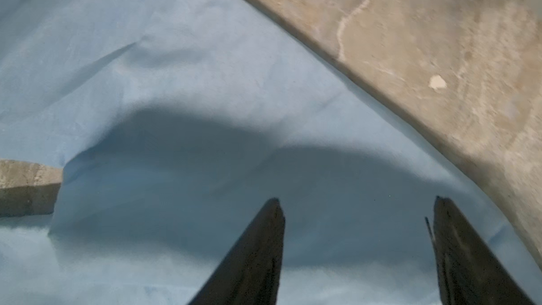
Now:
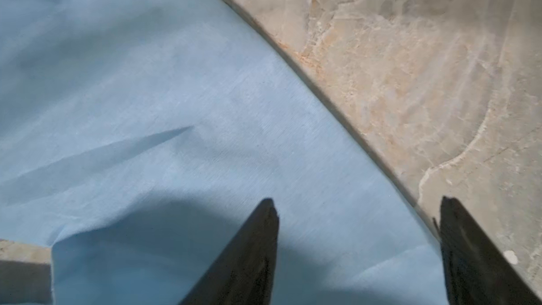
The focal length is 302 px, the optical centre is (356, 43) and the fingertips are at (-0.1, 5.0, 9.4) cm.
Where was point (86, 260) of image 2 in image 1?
[89, 172]
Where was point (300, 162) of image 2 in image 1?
[229, 49]
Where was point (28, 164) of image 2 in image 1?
[13, 94]
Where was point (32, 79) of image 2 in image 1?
[2, 27]
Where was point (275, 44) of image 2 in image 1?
out of view
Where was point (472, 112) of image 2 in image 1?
out of view
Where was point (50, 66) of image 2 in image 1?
[13, 15]
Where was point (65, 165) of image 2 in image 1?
[42, 91]
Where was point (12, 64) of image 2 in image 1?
out of view
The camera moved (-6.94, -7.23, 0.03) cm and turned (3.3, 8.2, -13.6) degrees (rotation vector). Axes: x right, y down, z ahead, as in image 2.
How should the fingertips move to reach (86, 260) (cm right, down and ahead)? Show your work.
In image 1: (89, 172)
Lens distortion: small
Corrected for the turn = (89, 172) rotated by (-3.3, -8.2, 13.6) degrees = (-39, 131)
Shift in y = 131 − 260 = -129 px
Pixels from centre = 131 − 43 = 88 px
Depth = (focal length × move down − pixels from centre × move ahead) / shift = (302 × (-7.23) − 88 × 0.03) / (-129) = (-2183.46 − 2.64) / (-129) = -2186.1 / (-129) = 16.9 cm
Right of the camera ≈ -15.2 cm
Down from the camera ≈ 11.4 cm
From the fingertips = (right, down, depth) − fingertips = (-15.2, 11.4, 16.9) − (-0.1, 5.0, 9.4) = (-15.1, 6.4, 7.5) cm
Between the fingers? no
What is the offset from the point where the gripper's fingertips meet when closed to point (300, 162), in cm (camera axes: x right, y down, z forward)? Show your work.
In image 1: (229, 49)
Lens distortion: small
Corrected for the turn = (229, 49) rotated by (-3.3, -8.2, 13.6) degrees = (175, 30)
Shift in y = 30 − 162 = -132 px
Pixels from centre = 30 − 43 = -13 px
Depth = (focal length × move down − pixels from centre × move ahead) / shift = (302 × (-7.23) − (-13) × 0.03) / (-132) = (-2183.46 − (-0.39)) / (-132) = -2183.07 / (-132) = 16.5 cm
Right of the camera ≈ -3.1 cm
Down from the camera ≈ 6.2 cm
From the fingertips = (right, down, depth) − fingertips = (-3.1, 6.2, 16.5) − (-0.1, 5.0, 9.4) = (-3.0, 1.2, 7.1) cm
Between the fingers? no
